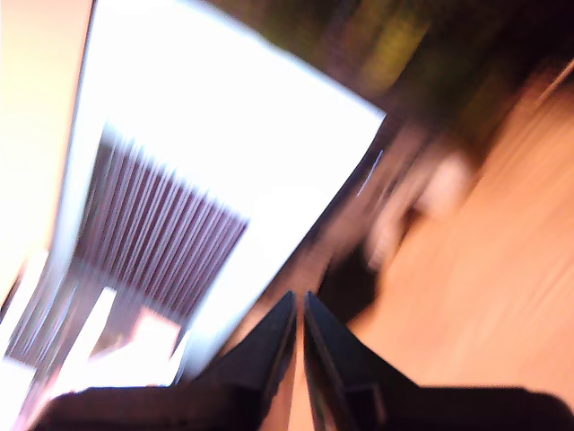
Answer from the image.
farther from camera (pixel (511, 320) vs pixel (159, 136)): pixel (159, 136)
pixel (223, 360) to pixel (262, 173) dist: 37.3 cm
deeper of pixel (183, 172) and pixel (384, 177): pixel (384, 177)
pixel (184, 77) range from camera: 41.3 cm
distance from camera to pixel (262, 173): 45.2 cm
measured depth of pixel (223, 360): 8.8 cm
